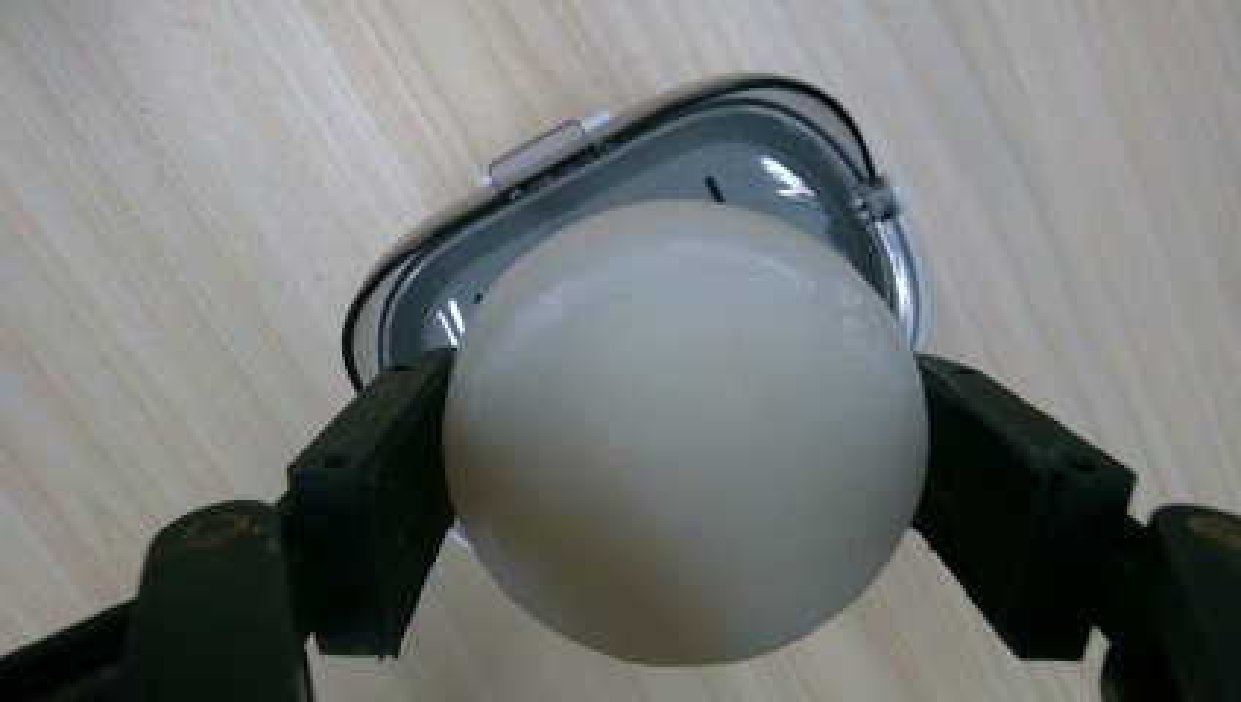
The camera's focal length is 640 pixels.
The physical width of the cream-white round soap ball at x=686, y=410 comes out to 0.062 m.
